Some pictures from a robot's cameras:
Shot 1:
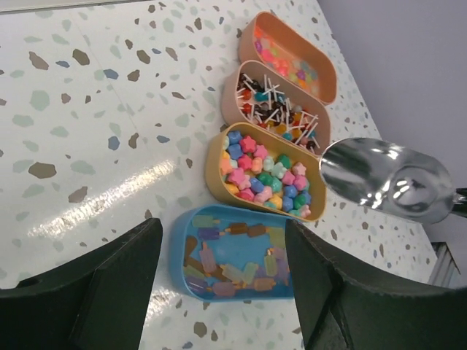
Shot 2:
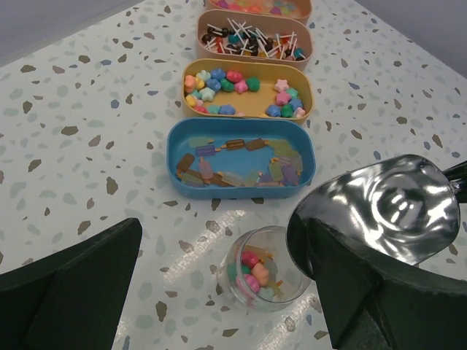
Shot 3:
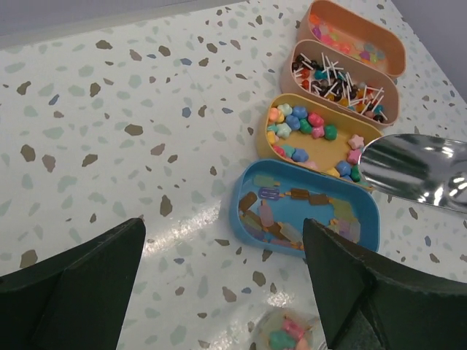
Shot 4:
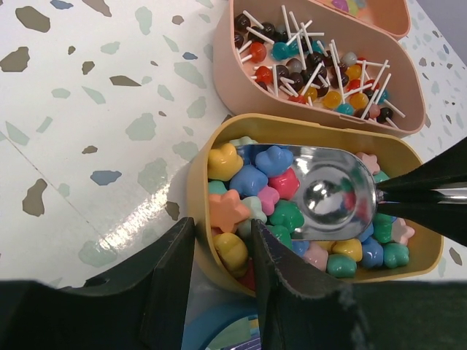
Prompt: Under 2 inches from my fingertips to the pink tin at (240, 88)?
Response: no

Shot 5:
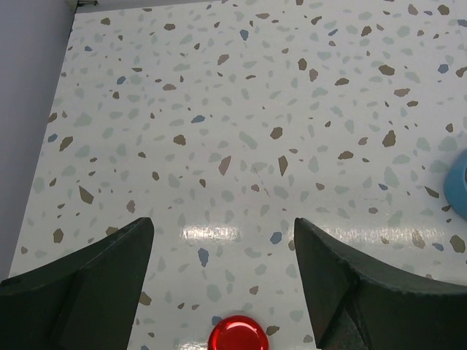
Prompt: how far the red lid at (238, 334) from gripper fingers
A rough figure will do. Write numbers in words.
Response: eight inches

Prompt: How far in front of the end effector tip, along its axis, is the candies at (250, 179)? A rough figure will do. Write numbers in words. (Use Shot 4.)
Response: one inch

